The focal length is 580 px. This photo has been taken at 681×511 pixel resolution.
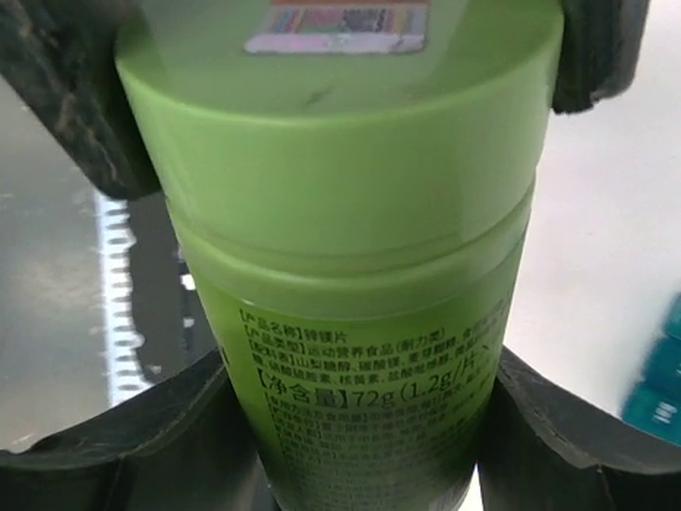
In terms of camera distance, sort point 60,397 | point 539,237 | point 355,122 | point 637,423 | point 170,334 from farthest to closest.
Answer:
point 60,397, point 170,334, point 539,237, point 637,423, point 355,122

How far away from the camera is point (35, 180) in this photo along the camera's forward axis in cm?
46.0

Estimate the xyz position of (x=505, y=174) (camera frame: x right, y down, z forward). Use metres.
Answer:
(0.019, -0.009, 0.063)

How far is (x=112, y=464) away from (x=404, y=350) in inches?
1.46

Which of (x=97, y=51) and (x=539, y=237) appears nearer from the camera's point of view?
(x=97, y=51)

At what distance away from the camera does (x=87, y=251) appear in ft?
1.465

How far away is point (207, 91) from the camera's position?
0.182 ft

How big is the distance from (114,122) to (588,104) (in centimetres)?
5.8

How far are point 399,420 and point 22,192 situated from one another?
0.463 m

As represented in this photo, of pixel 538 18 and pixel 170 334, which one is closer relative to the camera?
pixel 538 18

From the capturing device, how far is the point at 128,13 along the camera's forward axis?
2.75 inches

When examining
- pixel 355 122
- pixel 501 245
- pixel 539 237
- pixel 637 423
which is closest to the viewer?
pixel 355 122

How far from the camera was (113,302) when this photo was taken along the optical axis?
44.0cm

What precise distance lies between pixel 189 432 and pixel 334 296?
37 millimetres

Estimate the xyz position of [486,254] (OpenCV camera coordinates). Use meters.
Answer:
(0.018, 0.000, 0.070)

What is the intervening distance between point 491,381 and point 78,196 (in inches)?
16.48

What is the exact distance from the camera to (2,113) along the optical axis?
46.9 centimetres

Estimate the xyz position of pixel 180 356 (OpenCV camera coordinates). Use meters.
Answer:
(-0.116, 0.074, 0.423)

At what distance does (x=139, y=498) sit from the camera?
7.0cm

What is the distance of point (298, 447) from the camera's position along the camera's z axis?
0.095 metres

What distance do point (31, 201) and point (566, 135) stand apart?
1.304ft

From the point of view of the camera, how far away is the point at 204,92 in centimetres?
5.5
